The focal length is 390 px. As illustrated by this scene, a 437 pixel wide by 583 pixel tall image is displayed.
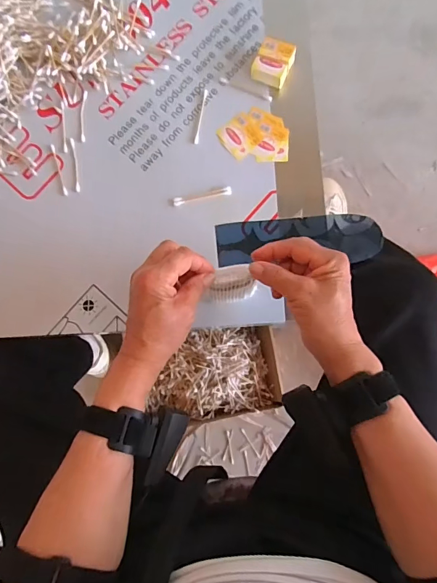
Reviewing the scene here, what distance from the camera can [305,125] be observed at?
493mm

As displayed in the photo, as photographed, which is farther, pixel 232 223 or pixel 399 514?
pixel 232 223

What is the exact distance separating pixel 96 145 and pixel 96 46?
0.13m

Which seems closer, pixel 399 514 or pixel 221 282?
pixel 399 514

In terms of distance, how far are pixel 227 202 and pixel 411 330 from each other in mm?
258

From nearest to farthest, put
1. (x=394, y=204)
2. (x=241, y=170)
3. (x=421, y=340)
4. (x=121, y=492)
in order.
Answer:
(x=121, y=492) → (x=421, y=340) → (x=241, y=170) → (x=394, y=204)

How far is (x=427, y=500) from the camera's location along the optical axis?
27.7 cm

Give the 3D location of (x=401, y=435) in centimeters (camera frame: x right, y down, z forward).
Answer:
(13.9, 11.0, 30.1)

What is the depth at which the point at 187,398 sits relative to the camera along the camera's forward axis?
0.85 m

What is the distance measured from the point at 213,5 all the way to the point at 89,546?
617mm

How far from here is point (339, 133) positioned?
38.18 inches

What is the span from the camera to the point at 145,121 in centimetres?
50.6

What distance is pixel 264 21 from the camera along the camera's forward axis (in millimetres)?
516

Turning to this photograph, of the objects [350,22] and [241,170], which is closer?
[241,170]

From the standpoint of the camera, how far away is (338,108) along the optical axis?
965 mm

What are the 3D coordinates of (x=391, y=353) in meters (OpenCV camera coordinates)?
(0.193, 0.069, 0.445)

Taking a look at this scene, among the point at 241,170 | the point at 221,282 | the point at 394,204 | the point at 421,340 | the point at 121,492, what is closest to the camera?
the point at 121,492

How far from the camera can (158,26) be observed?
523mm

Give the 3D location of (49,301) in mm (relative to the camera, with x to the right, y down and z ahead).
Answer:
(-224, 13, 511)

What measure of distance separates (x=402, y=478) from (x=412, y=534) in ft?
0.12

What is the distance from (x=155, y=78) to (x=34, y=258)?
281mm

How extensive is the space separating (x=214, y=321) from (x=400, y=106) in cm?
81.4

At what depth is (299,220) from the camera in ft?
1.57
